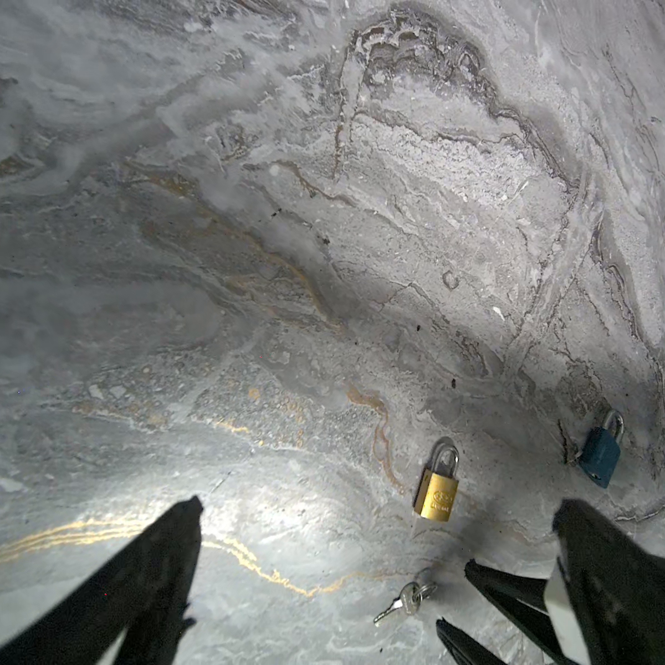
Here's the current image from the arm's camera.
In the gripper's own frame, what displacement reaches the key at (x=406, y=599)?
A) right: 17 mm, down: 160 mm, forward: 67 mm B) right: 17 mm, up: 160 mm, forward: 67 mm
A) right: 17 mm, down: 160 mm, forward: 67 mm
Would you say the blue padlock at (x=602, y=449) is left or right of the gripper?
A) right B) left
A) right
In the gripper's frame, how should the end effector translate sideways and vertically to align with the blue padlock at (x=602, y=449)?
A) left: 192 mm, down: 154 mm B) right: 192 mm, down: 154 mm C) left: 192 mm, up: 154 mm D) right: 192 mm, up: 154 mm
B) right: 192 mm, down: 154 mm
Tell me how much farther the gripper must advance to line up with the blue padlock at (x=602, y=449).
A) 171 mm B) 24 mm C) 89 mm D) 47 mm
A) 171 mm
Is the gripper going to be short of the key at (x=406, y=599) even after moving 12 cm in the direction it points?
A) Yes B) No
B) No
